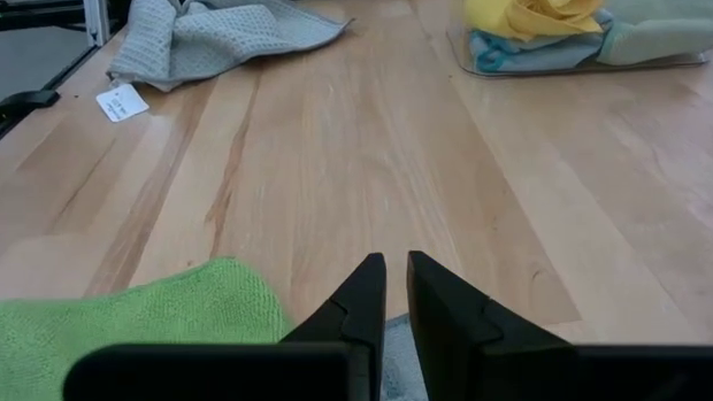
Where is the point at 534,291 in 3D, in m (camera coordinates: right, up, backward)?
(0.091, -0.047, -0.189)

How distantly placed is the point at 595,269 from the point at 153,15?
464 mm

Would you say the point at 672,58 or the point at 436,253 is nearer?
the point at 436,253

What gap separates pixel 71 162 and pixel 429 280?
0.34 metres

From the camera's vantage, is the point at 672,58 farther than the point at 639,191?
Yes

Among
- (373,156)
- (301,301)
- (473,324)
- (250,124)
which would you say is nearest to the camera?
(473,324)

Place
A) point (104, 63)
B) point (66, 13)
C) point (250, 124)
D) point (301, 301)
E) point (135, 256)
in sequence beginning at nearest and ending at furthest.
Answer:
1. point (301, 301)
2. point (135, 256)
3. point (250, 124)
4. point (104, 63)
5. point (66, 13)

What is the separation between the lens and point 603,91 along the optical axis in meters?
0.32

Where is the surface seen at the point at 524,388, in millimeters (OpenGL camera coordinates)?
(20, -23, -44)

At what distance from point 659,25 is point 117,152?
480mm

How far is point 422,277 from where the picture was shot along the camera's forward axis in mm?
86

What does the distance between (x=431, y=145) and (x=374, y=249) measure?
109mm

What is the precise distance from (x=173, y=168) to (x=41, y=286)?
113 millimetres

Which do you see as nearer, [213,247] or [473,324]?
[473,324]

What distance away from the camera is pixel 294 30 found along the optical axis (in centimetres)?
44.6

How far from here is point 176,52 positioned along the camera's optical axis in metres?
0.40

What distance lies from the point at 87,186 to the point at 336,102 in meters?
0.21

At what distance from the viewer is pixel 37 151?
32.0 centimetres

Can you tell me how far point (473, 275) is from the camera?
7.82 inches

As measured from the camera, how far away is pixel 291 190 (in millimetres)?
259

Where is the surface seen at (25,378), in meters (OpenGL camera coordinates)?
(-0.139, -0.075, -0.155)

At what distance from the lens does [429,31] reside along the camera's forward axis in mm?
447

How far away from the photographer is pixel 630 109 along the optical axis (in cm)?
29.9
